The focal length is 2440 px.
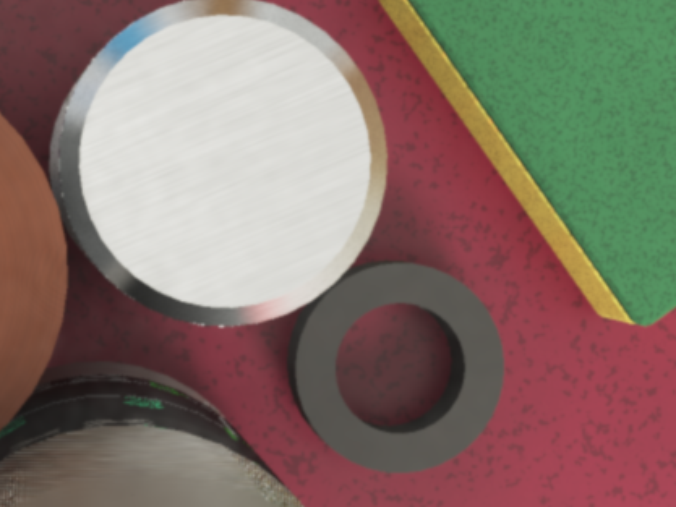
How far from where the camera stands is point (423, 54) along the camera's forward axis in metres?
0.602

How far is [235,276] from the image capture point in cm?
48.6

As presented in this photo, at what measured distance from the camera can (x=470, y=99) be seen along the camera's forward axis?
585 millimetres

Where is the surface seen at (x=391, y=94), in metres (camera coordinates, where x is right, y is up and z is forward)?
(0.013, 0.040, 0.613)

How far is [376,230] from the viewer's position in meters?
0.613

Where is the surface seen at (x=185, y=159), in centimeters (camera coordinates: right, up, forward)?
(-3.0, 1.9, 48.4)

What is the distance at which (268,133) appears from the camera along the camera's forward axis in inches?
19.14

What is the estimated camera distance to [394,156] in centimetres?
61.3

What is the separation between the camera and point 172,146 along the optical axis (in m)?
0.484

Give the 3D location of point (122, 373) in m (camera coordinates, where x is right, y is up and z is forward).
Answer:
(-0.051, -0.028, 0.573)

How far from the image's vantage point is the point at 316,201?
1.601 feet

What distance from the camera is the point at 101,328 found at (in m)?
0.605
